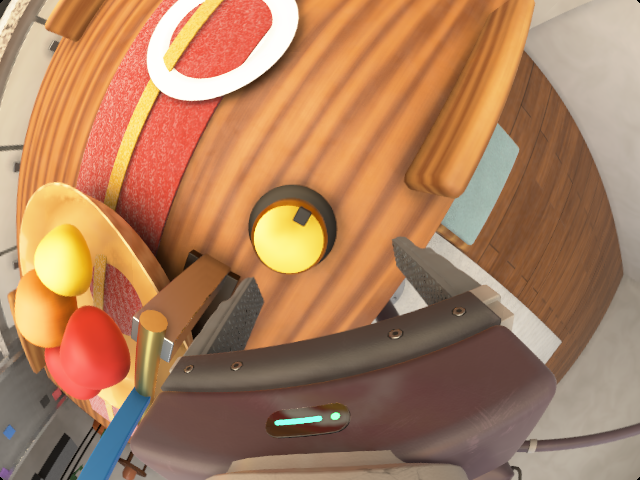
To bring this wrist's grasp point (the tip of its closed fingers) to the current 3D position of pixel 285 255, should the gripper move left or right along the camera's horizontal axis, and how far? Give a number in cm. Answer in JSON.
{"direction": "left", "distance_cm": 4.6}

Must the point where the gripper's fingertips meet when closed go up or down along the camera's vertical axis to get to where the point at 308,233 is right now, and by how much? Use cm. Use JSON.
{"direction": "up", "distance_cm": 3.3}

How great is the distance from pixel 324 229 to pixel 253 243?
0.088 metres

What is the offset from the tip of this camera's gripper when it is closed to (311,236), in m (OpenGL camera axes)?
(-0.014, 0.029, -0.099)

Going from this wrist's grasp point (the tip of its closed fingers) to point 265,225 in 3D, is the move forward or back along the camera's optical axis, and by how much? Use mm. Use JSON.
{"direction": "forward", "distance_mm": 94}

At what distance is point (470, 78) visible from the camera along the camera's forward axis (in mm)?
244

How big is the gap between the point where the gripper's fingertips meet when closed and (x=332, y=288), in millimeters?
201

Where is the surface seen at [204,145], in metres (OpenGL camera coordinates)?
(-0.172, 0.141, -0.310)

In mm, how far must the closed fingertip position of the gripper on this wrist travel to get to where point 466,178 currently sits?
181

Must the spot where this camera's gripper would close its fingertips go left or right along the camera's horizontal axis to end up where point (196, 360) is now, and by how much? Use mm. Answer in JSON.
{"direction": "left", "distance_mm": 50}

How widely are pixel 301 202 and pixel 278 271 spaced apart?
9.0cm

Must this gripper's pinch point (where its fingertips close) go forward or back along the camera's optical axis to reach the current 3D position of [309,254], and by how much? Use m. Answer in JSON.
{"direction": "forward", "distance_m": 0.105}

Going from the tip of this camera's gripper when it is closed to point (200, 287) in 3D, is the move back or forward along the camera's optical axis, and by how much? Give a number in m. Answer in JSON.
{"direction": "forward", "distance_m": 0.090}

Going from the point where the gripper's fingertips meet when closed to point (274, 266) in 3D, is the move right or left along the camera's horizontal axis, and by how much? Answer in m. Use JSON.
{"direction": "left", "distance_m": 0.060}

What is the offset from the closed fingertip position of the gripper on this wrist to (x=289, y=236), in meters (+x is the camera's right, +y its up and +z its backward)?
(-0.040, 0.029, -0.098)

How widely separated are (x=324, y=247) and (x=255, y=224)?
88 mm

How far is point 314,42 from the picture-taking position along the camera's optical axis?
0.896ft

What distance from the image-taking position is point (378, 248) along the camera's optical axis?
0.362 m

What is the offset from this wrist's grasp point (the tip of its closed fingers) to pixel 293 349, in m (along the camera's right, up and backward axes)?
(-0.013, -0.009, 0.115)

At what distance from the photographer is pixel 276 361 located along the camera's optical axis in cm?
6.5
